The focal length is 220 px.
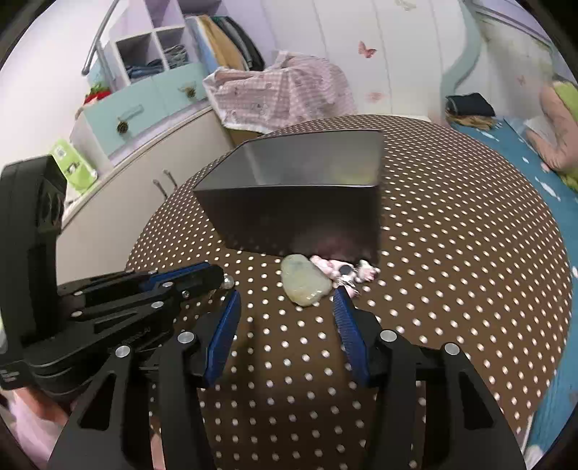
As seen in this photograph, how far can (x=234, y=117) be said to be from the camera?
0.972 meters

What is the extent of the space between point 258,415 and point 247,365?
0.035 metres

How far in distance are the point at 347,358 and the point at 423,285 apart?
2.79 inches

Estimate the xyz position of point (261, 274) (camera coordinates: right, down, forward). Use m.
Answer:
(-0.019, 0.027, 0.178)

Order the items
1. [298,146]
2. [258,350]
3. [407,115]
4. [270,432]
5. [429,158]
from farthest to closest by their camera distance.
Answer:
[407,115], [429,158], [298,146], [258,350], [270,432]

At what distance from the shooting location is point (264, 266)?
0.183 m

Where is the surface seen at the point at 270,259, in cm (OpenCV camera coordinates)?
(-1.2, 1.5, 18.7)

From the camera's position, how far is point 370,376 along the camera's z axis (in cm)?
5.7

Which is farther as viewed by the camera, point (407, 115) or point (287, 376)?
point (407, 115)

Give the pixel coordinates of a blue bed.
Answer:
[535, 174]

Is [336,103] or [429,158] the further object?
[336,103]

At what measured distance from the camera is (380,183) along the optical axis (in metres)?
0.110

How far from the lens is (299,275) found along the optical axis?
0.509 ft

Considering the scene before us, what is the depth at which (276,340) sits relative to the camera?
0.134 m

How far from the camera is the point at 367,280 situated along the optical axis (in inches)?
5.58

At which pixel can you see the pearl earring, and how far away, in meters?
(228,280), 0.174 meters

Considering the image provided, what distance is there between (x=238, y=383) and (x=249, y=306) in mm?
58

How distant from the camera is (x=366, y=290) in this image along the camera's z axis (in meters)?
0.143

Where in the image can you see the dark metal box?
(300, 217)

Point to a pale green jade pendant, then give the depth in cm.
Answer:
(303, 280), 15.1 cm

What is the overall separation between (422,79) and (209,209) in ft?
5.509
